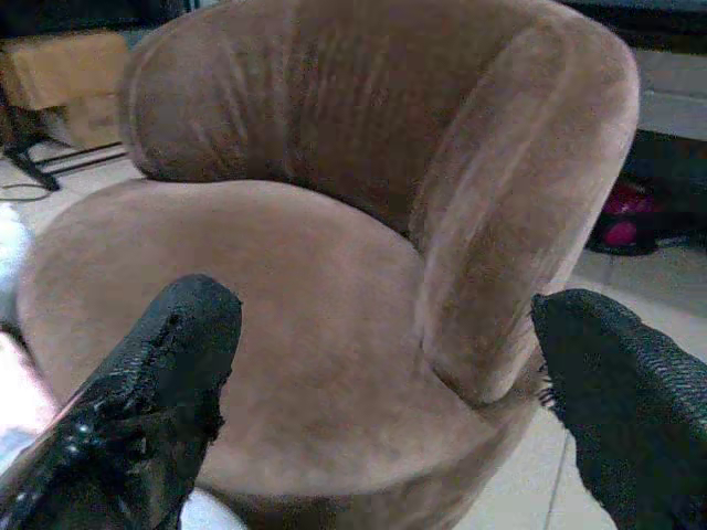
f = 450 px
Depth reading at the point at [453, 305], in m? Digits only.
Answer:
0.426
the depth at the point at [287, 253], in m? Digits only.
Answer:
0.617
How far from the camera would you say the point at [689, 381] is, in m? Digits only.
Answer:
0.064
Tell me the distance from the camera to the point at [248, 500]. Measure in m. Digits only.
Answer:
0.389
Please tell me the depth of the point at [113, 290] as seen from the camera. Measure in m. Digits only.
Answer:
0.538
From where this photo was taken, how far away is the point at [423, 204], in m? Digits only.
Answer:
0.654
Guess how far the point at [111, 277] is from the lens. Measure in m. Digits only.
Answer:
0.557
